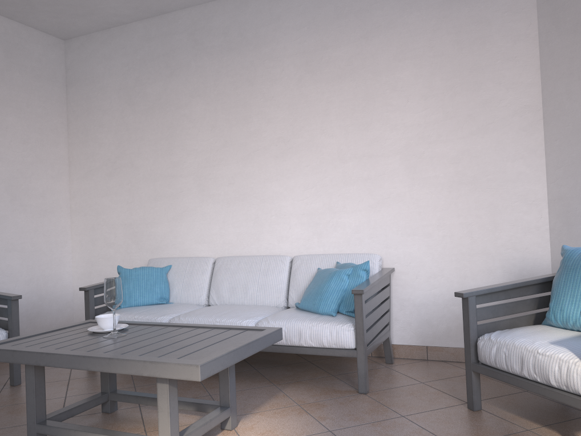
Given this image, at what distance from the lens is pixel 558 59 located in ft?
10.2

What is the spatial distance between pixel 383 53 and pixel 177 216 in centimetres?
216

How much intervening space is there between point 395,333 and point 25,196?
337cm

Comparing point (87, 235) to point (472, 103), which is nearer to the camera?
point (472, 103)

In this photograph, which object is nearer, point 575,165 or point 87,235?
point 575,165

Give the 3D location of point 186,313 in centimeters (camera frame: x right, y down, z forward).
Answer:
(-73, 67, 357)

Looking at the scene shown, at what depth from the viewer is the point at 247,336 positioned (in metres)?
2.33

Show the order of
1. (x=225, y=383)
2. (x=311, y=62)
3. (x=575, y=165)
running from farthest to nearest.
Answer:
(x=311, y=62) → (x=575, y=165) → (x=225, y=383)

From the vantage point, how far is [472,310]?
2554 mm

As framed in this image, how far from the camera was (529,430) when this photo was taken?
7.50 feet

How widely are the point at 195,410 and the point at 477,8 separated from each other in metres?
3.06

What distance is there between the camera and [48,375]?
3.57 m

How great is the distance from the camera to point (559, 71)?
311 cm

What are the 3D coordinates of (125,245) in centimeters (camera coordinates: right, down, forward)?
(-151, 25, 464)

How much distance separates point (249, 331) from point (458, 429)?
1.06 m

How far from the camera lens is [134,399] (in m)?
2.67

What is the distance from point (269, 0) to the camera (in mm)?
4041

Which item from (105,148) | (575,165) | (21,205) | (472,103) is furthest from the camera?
(105,148)

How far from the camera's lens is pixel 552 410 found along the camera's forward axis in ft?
8.24

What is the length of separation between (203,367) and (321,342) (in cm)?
123

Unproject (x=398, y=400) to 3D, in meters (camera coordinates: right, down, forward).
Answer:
(0.58, 0.99, 2.74)

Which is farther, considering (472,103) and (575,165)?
(472,103)

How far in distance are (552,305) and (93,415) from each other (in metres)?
2.45
